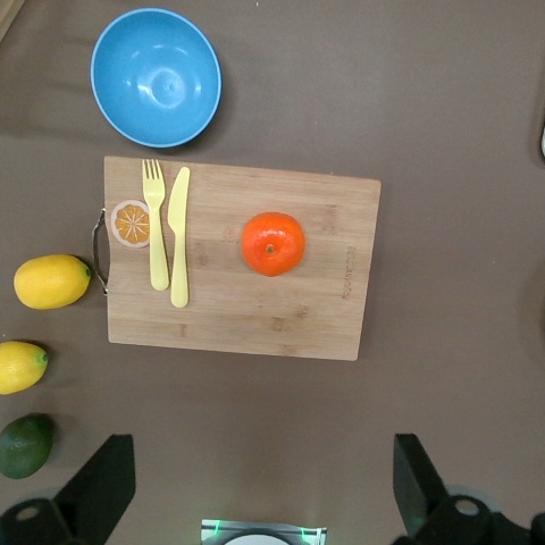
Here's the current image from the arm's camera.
Operator: Where would the green lime be in the camera's coordinate system (x forward, y left, z up)? Give x, y, z in centimeters.
Robot: (57.3, 35.2, -21.1)
